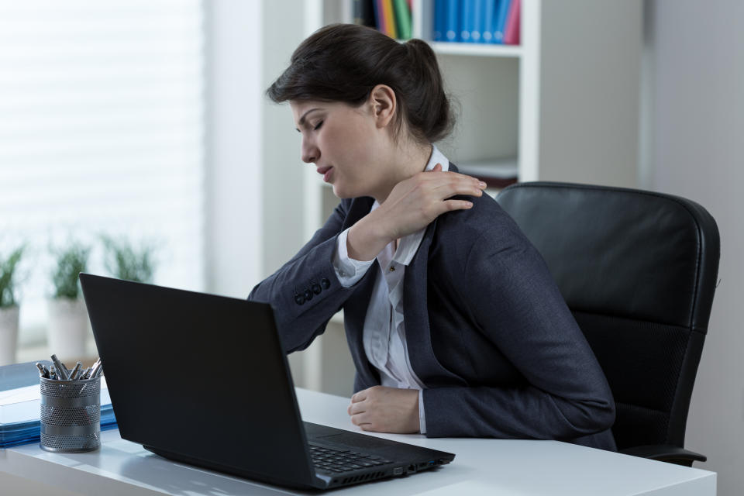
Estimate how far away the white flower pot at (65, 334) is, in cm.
543.9
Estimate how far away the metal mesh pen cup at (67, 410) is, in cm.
239.0
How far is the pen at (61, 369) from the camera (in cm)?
239.3
